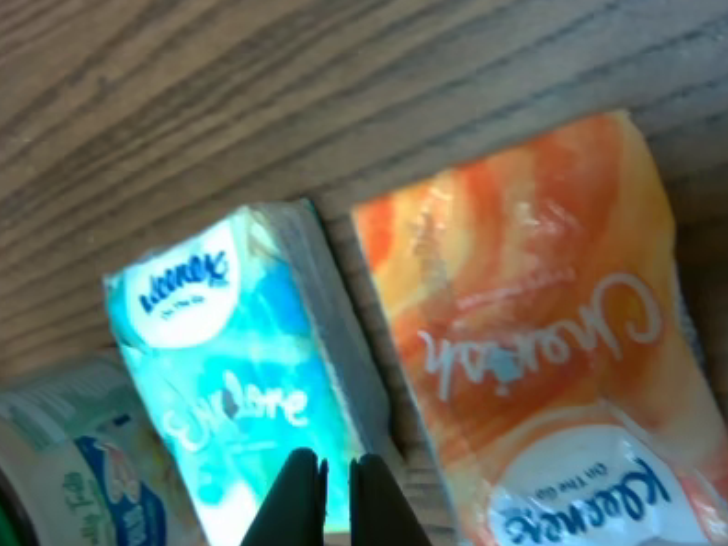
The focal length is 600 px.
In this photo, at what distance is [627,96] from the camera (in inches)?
4.53

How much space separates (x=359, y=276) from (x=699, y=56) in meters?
0.08

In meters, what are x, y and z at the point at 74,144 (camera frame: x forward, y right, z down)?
(0.178, -0.088, -0.039)

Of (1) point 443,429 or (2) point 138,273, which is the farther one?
(2) point 138,273

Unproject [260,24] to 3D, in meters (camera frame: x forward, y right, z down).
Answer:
(0.145, -0.026, -0.061)

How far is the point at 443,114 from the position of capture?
130 mm

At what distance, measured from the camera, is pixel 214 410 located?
0.14m

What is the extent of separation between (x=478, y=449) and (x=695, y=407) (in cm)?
3.6

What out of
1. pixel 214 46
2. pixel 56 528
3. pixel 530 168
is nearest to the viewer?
pixel 530 168

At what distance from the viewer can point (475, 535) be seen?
0.11 metres

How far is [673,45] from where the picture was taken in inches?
4.35

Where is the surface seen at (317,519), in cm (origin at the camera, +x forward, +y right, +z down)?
(7.2, -0.6, 2.9)

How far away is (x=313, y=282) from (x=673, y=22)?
0.283 ft

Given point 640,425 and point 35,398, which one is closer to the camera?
point 640,425

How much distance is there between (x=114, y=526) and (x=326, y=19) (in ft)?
0.41

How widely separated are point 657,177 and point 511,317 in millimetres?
32

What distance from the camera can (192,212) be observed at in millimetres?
164

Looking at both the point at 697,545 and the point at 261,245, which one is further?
the point at 261,245

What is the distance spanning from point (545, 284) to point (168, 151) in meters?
0.11

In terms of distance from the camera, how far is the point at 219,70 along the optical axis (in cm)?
15.2

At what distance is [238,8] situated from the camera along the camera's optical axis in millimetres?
147

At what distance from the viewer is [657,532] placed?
0.10 meters

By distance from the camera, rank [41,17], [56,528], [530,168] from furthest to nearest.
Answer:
[41,17] → [56,528] → [530,168]
